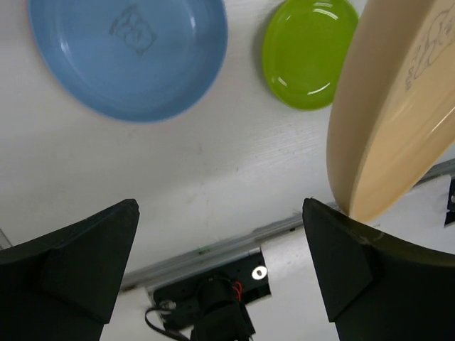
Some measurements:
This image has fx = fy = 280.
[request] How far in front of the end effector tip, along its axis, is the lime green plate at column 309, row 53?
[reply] ~28.3 cm.
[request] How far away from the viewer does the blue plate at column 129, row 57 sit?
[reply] ~31.9 cm.
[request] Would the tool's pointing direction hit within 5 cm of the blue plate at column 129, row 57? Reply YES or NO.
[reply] NO.
